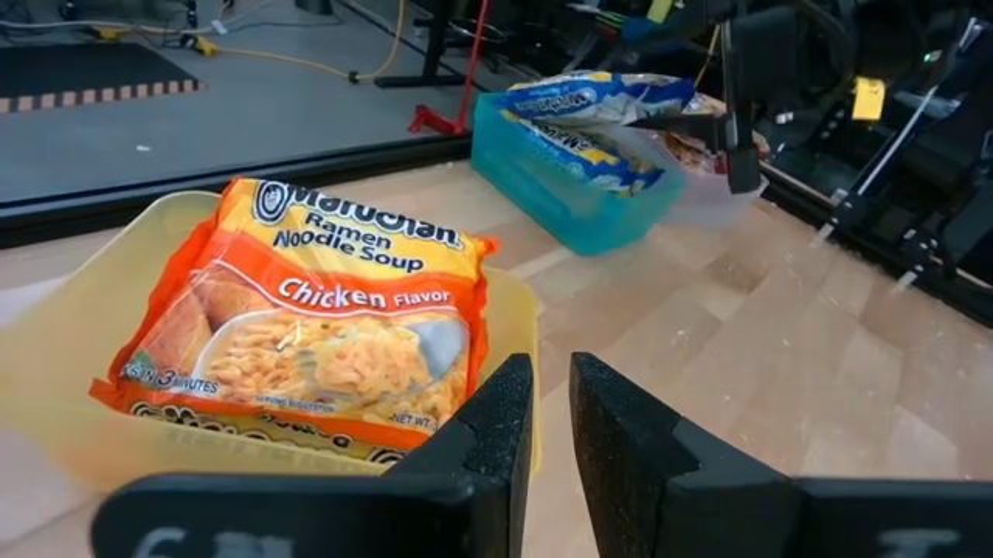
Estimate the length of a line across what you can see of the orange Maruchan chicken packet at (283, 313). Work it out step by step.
Actual span ≈ 13.2 cm
Edges: (155, 288), (485, 354)
Span in the image = √((485 − 155)² + (354 − 288)²) = 337 px
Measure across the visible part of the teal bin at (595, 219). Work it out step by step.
Actual span ≈ 18.8 cm
Edges: (471, 151), (660, 217)
Span in the image = √((660 − 471)² + (217 − 151)²) = 200 px
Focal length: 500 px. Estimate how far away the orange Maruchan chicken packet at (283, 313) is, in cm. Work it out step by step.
Depth = focal length × actual span ÷ span in the image = 500 × 13.2 ÷ 337 = 19.6 cm
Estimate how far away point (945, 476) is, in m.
0.35
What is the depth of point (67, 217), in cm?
27.7
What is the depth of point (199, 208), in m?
0.24
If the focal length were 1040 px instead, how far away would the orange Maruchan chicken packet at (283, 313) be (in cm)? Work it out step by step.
Depth = focal length × actual span ÷ span in the image = 1040 × 13.2 ÷ 337 = 40.7 cm
